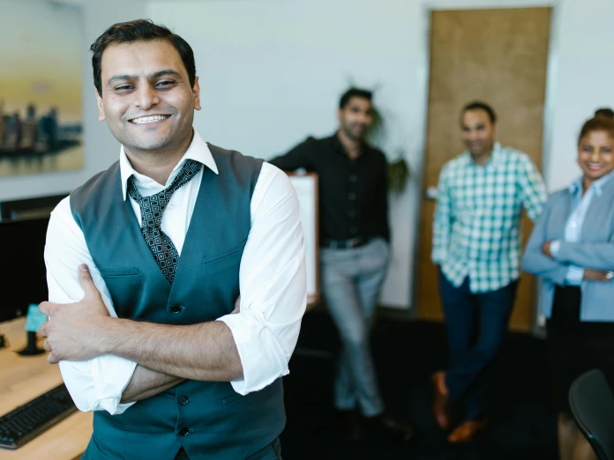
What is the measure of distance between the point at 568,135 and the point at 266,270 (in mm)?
3804

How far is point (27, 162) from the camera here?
13.7 feet

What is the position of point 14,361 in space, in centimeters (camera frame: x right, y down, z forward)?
(-100, 45, 208)

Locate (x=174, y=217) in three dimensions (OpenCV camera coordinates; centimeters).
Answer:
(-29, -3, 133)

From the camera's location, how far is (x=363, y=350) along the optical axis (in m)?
3.07

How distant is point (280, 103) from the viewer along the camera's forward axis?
516 cm

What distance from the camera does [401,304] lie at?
16.6ft

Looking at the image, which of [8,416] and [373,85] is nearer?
[8,416]

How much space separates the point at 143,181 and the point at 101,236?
6.0 inches

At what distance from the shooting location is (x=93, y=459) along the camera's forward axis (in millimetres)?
1358

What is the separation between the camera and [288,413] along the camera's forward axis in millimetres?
3386

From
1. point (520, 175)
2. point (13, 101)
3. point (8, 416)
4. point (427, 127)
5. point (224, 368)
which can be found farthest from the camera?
point (427, 127)

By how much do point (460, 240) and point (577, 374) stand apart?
89 cm

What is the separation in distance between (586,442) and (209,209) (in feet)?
5.92

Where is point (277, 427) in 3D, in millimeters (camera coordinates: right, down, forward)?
(-67, 449, 1385)

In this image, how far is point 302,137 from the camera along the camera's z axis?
16.9ft

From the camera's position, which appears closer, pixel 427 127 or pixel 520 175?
pixel 520 175

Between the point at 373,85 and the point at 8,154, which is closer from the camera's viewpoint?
the point at 8,154

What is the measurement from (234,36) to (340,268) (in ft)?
9.62

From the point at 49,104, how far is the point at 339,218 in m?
2.44

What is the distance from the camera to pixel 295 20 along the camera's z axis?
503 centimetres

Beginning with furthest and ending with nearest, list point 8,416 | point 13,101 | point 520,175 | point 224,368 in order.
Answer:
point 13,101 → point 520,175 → point 8,416 → point 224,368

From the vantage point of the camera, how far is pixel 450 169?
323 cm
